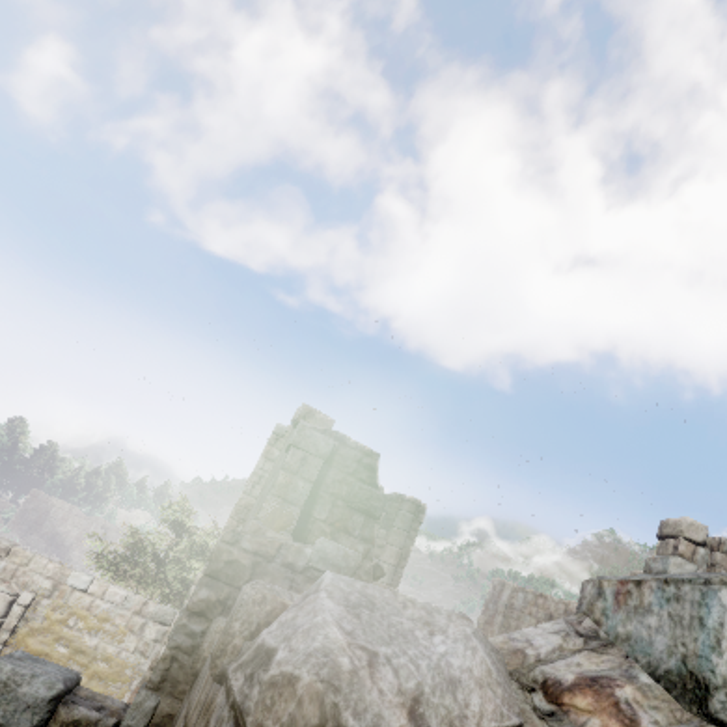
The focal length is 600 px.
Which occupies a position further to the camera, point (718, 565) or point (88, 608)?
point (88, 608)

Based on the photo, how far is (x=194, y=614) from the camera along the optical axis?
5595 mm

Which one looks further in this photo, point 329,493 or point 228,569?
point 329,493

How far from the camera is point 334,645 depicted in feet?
4.98

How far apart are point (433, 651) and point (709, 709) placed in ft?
2.84

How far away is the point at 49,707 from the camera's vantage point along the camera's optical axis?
5.40 m

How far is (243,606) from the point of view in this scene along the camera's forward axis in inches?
109

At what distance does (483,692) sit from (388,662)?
0.31 m

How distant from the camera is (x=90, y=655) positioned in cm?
1779

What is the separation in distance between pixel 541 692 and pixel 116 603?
19.1m

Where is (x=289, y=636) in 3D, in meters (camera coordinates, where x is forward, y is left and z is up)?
(1.60, 0.19, -0.74)

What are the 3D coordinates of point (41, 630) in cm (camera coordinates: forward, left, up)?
(1772, 892, -765)

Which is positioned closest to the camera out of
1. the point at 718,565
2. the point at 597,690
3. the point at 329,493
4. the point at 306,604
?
the point at 306,604

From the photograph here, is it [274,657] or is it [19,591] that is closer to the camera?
[274,657]

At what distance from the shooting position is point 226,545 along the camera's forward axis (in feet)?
19.1

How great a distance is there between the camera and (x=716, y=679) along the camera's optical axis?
66.1 inches

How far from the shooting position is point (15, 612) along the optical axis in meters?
17.6

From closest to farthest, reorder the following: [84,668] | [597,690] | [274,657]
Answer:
[274,657] → [597,690] → [84,668]

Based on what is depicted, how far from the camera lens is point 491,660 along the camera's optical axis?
175cm

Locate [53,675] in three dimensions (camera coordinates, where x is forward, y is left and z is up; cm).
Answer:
(566, 276, -285)

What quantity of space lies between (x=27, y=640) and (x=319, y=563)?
51.6 feet

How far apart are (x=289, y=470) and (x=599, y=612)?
850cm

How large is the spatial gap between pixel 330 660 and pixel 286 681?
0.11 m
